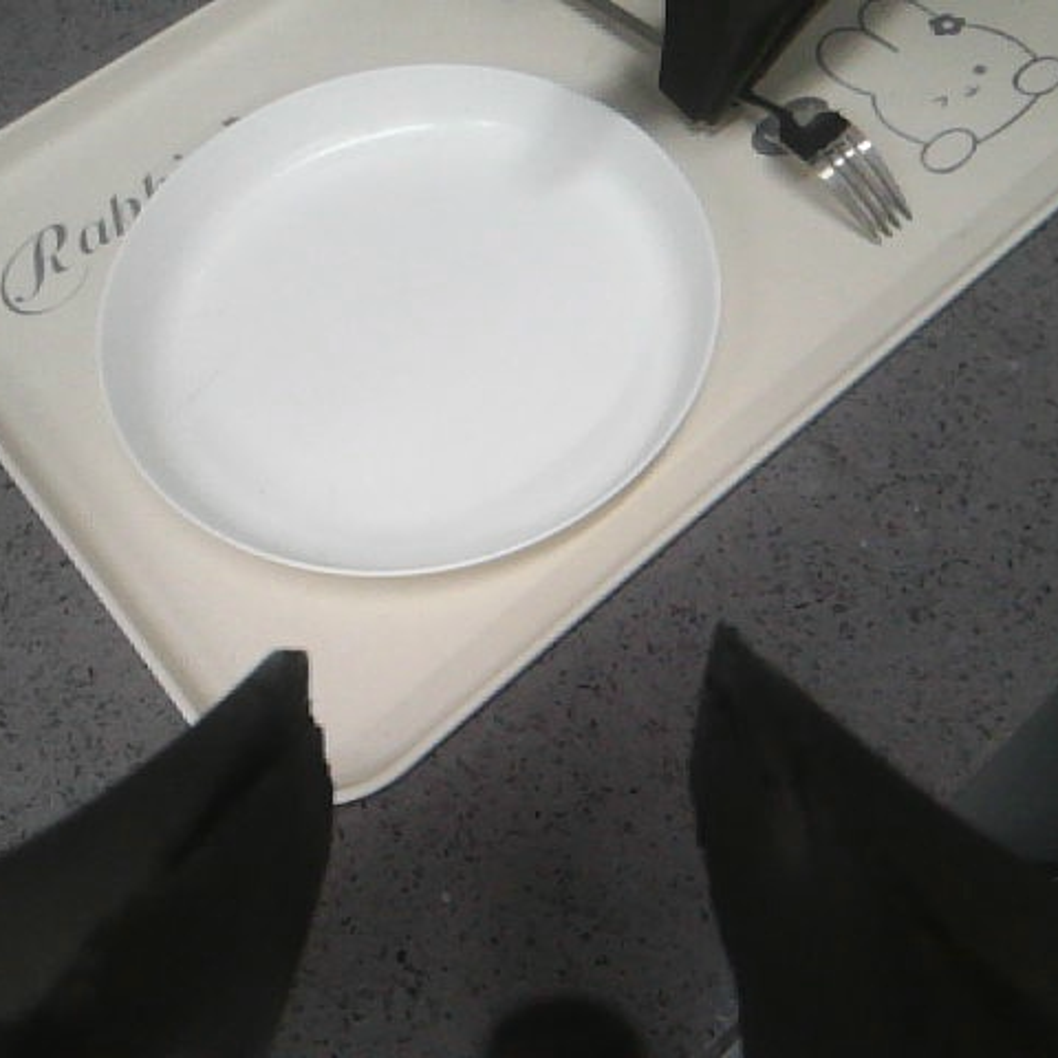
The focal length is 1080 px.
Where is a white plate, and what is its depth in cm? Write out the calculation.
Pixel: (413, 309)
Edges: (100, 320), (717, 320)
Size in pixels = 717 - 100 = 617 px
Real size ≈ 18.5 cm
Depth = focal length × real size / size in pixels = 1080 × 18.5 / 617 = 32.4 cm
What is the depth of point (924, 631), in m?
0.28
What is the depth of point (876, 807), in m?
0.08
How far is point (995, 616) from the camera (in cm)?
28.2
